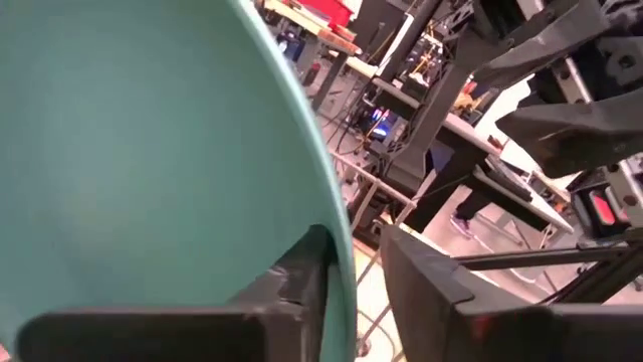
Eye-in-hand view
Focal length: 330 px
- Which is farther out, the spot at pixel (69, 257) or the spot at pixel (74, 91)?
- The spot at pixel (69, 257)
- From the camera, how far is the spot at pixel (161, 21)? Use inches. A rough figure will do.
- 4in
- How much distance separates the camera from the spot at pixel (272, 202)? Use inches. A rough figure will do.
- 5in
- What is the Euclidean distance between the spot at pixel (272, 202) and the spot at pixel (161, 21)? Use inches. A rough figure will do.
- 3in
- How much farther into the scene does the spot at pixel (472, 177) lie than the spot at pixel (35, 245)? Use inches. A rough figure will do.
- 34in
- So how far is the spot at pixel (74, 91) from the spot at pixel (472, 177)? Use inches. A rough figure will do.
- 42in
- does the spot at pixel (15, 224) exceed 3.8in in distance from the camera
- Yes
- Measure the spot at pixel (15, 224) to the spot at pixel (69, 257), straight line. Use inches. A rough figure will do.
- 1in
